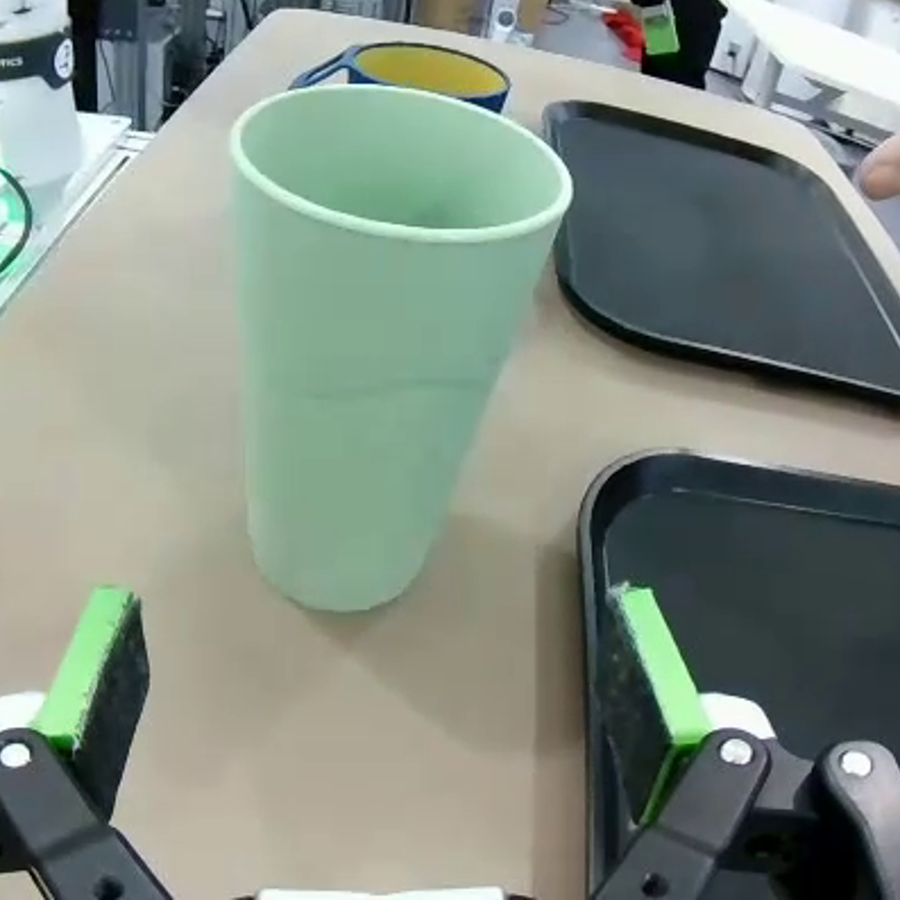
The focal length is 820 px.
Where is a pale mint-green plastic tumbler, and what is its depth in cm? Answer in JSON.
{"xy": [422, 184], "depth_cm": 24.6}
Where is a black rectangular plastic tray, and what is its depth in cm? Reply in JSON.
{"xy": [880, 615], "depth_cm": 29.6}
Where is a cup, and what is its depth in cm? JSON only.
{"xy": [422, 66], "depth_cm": 38.8}
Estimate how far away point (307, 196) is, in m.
0.238
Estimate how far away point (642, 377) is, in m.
0.405
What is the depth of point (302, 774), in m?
0.232
